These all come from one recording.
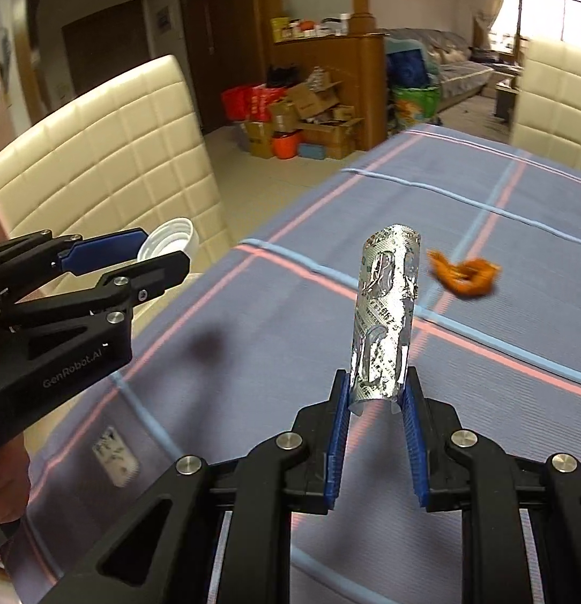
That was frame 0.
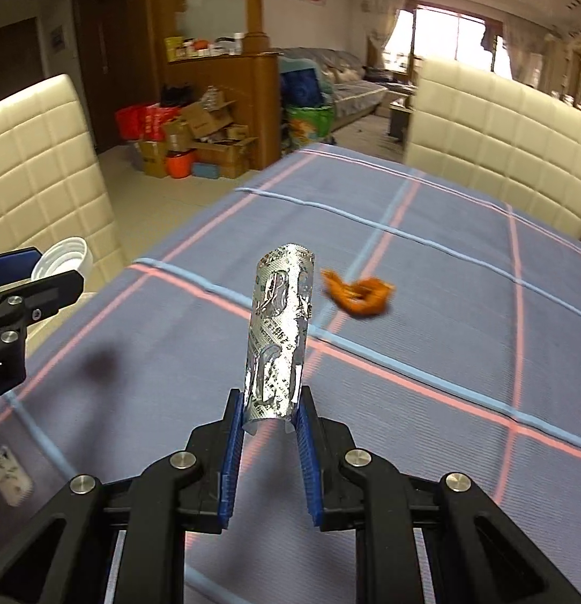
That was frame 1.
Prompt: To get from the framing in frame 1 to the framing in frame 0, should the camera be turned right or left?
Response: Left.

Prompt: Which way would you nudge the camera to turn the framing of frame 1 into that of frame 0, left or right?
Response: Left.

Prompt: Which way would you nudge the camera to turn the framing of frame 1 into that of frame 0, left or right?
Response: Left.

